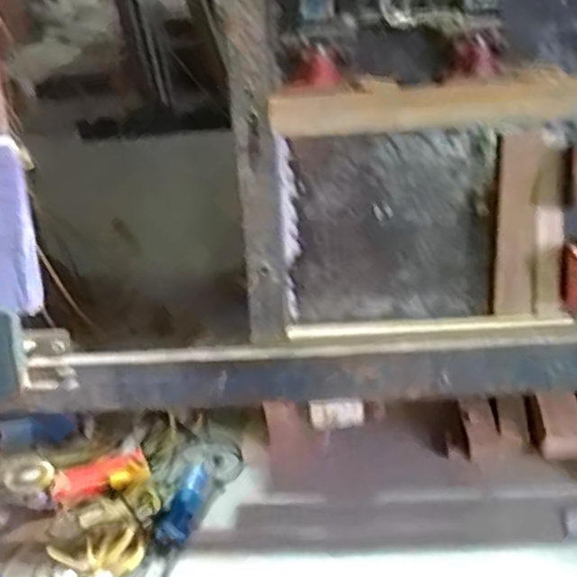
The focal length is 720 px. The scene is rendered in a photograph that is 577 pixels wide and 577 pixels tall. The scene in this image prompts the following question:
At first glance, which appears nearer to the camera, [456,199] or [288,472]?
[456,199]

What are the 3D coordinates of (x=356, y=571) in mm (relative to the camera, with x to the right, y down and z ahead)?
(134, 553, 1384)

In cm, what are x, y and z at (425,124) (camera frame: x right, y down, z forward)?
(25.8, -30.8, 134.4)

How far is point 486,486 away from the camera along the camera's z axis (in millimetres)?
1518

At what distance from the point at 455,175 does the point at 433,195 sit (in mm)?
56

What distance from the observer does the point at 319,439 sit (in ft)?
5.456

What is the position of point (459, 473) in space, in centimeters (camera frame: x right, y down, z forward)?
(38.1, 41.1, 156.5)

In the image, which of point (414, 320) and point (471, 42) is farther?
point (414, 320)

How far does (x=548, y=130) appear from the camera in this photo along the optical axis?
1.303 m

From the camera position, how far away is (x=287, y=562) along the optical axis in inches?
56.27

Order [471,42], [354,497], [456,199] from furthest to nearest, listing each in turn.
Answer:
[354,497]
[456,199]
[471,42]

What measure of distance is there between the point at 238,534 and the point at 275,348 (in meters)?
0.433

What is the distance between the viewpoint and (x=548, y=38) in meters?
1.281

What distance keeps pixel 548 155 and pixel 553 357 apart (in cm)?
38.1

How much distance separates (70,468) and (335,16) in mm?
1097

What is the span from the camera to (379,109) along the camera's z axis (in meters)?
1.324

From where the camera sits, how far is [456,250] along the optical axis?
142.0cm

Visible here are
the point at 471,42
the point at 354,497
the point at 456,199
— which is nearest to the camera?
the point at 471,42

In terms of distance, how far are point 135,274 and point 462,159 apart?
4.166 ft

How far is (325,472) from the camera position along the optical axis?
5.421ft

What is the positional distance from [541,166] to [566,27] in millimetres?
246

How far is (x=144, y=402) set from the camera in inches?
56.19
